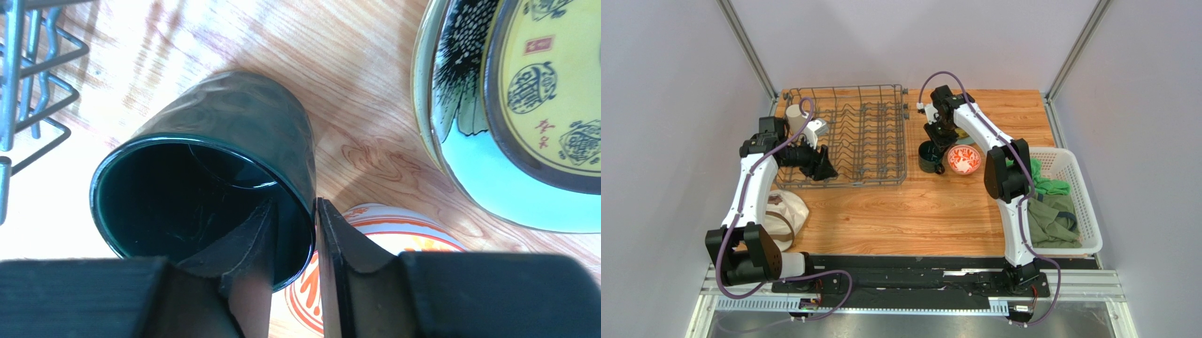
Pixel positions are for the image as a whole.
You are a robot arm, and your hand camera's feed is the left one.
Measured from the camera, the pale green plate at pixel (x=493, y=190) is 161 millimetres away.
Along the camera's viewing axis, pixel (x=39, y=226) is 256 millimetres out.
Seen from the camera, pixel (x=542, y=155) lies further off than pixel (x=260, y=114) by about 25 millimetres.
The range from the camera to pixel (x=46, y=30) is 159 millimetres.
The distance from the camera to the stacked yellow-and-dark plate at pixel (x=543, y=85) comes out to 135 millimetres.
In this image, the depth of pixel (x=537, y=214) is roughly 166 millimetres.
The distance between the lens and pixel (x=328, y=150) is 192 millimetres.
